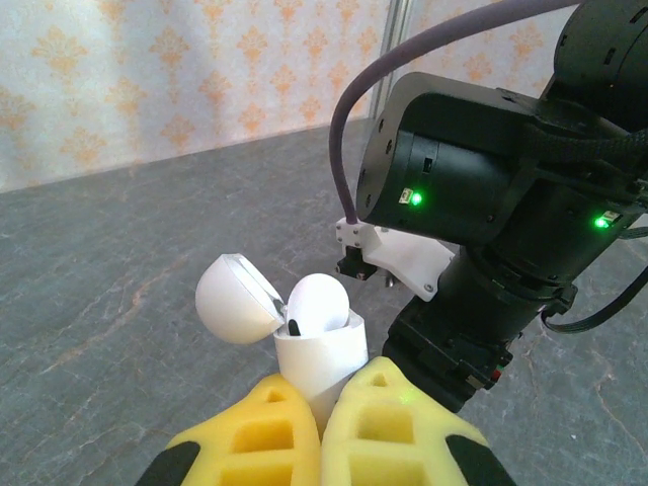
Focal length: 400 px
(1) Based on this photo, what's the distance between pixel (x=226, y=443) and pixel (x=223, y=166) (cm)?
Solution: 61.4
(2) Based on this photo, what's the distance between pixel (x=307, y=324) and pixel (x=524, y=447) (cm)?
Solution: 31.6
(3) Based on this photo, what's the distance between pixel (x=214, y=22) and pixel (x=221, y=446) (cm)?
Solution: 66.4
